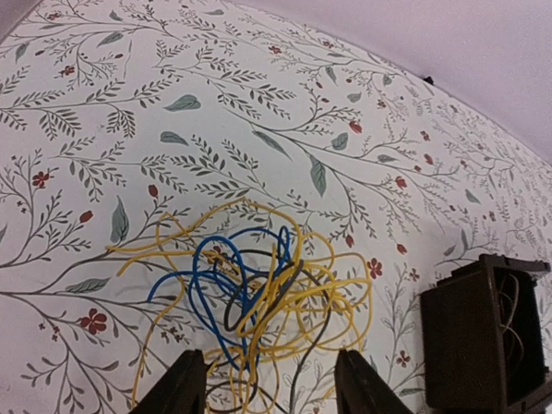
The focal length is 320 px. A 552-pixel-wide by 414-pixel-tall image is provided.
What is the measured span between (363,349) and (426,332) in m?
0.066

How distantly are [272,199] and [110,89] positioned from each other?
0.549ft

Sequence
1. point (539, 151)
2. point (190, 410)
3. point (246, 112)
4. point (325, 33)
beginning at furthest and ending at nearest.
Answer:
point (539, 151) > point (325, 33) > point (246, 112) > point (190, 410)

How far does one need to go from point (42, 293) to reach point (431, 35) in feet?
1.847

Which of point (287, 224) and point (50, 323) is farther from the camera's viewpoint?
point (287, 224)

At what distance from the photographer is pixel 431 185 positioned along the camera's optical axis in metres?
0.323

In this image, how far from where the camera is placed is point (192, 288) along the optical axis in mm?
189

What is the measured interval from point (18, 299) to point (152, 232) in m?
0.101

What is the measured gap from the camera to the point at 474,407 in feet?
0.528

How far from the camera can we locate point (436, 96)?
43.4 centimetres

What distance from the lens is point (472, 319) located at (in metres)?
0.188

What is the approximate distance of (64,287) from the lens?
0.157 metres

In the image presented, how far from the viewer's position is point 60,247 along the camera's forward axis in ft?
0.546

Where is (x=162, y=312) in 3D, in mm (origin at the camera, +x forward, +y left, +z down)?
(175, 69, 64)

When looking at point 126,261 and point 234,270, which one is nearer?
point 126,261

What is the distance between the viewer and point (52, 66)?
8.55 inches

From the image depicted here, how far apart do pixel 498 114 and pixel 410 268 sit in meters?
0.497

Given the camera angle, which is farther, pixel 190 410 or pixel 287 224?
pixel 287 224

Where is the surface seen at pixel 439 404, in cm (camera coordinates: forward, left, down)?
(19.3, -13.0, 15.6)

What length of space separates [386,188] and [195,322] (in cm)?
21.1

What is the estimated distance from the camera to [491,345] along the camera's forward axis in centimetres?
16.4

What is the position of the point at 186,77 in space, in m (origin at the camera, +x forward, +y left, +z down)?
(0.263, 0.082, -0.119)

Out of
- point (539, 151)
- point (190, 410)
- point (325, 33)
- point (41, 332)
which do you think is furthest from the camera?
point (539, 151)
